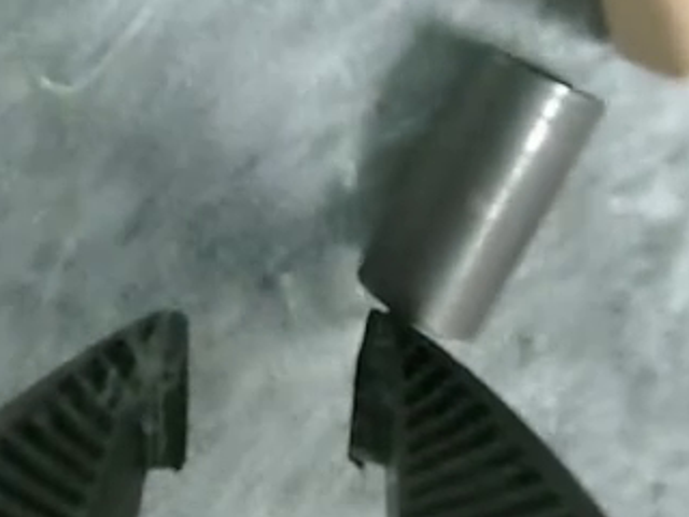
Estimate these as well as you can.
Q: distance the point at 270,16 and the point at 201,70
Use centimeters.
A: 1.3 centimeters
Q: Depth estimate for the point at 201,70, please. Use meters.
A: 0.135 meters
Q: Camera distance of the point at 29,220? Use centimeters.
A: 14.6 centimeters
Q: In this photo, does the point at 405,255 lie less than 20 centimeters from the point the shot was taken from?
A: yes
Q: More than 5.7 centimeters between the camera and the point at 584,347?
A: yes
